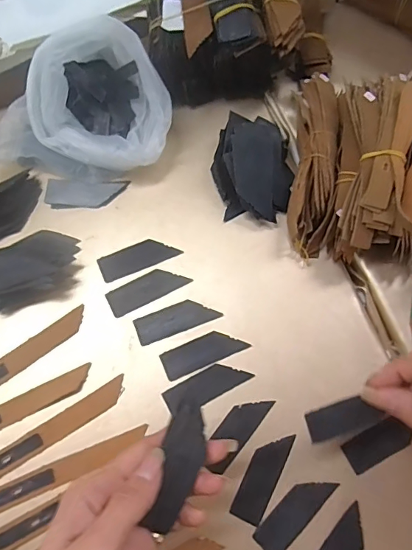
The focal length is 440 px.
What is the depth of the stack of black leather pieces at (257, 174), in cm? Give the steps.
Edges: (230, 111), (229, 220)
Actual size: about 9.1 cm
Size in the image = sqrt((230 - 229)^2 + (220 - 111)^2) = 109 px
Distance from the camera = focal length * actual size / size in the image = 440 * 9.1 / 109 = 36.7 cm
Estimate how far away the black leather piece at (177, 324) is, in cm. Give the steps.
Edges: (139, 342), (219, 312)
Actual size: about 6.7 cm
Size in the image = sqrt((219 - 139)^2 + (342 - 312)^2) = 85 px
Distance from the camera = focal length * actual size / size in the image = 440 * 6.7 / 85 = 34.7 cm
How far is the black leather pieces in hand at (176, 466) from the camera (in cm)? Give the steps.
Edges: (198, 401), (159, 536)
Actual size: about 8.4 cm
Size in the image = sqrt((198 - 159)^2 + (536 - 401)^2) = 141 px
Distance from the camera = focal length * actual size / size in the image = 440 * 8.4 / 141 = 26.2 cm
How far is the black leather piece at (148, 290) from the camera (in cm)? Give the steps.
Edges: (114, 316), (191, 279)
Actual size: about 6.8 cm
Size in the image = sqrt((191 - 114)^2 + (316 - 279)^2) = 85 px
Distance from the camera = focal length * actual size / size in the image = 440 * 6.8 / 85 = 35.2 cm
